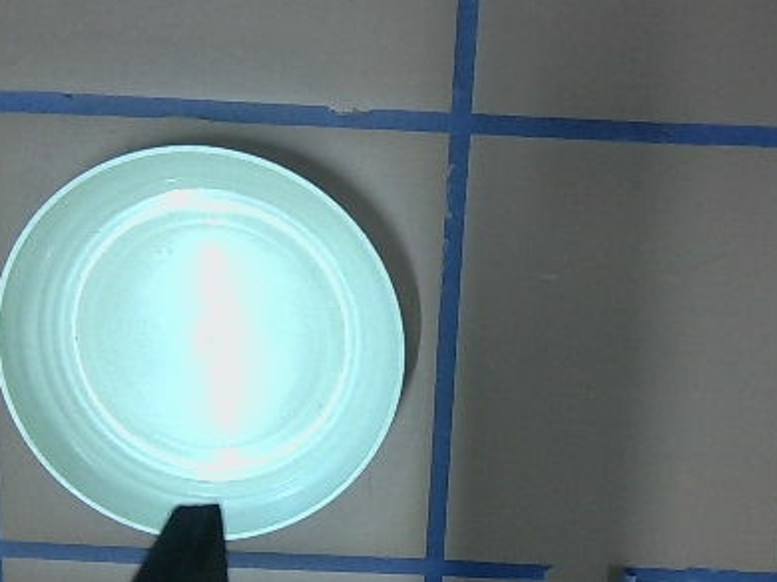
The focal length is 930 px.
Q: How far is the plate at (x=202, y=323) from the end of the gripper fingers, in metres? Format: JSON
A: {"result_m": 0.332}
